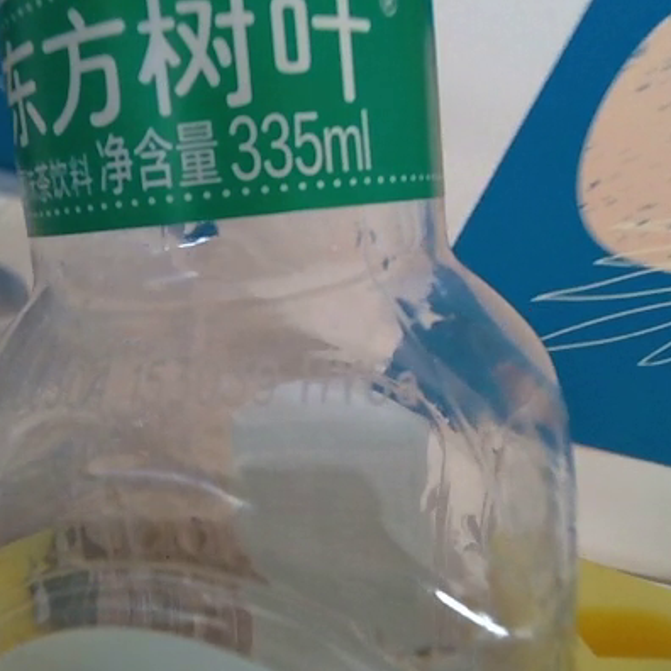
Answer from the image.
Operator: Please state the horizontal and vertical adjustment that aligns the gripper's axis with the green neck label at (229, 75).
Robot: 0.5 centimetres to the left, 6.5 centimetres up
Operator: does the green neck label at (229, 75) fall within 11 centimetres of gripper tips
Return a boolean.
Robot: true
